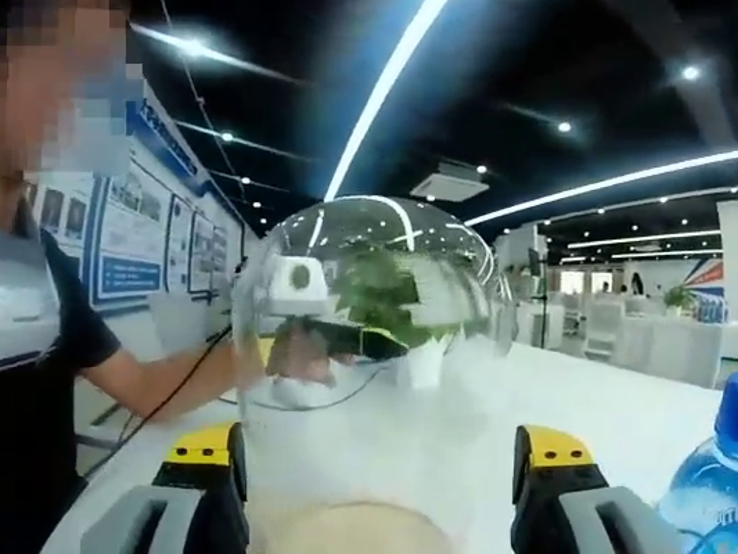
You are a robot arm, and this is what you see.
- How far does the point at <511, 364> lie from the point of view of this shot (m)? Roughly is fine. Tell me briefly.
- Around 0.8 m.
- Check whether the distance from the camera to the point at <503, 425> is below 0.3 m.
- No.
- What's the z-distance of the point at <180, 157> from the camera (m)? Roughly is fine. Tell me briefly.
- I'd say 2.6 m.
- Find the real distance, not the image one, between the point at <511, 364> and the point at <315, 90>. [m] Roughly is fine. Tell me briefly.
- They're about 2.9 m apart.
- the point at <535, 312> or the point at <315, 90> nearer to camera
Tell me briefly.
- The point at <315, 90> is the nearer one.
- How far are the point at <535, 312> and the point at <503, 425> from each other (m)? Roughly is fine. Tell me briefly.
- Roughly 3.9 m.
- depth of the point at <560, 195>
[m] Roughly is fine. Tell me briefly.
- That's 3.5 m.
